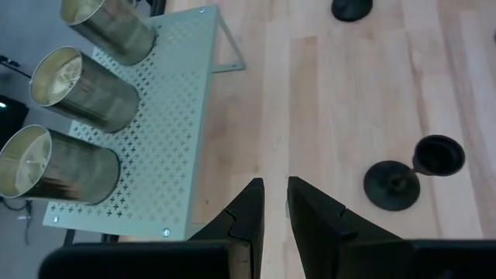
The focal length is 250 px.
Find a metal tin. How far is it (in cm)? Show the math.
Location: (73, 175)
Edge pixels: (56, 199), (61, 134)
Size in pixels = sqrt((61 - 56)^2 + (199 - 134)^2) = 65 px
Real size: about 6.8 cm
Distance = focal length * real size / size in pixels = 250 * 6.8 / 65 = 26.2 cm
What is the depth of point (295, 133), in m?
0.410
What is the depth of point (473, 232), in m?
0.305
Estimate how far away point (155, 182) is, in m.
0.297
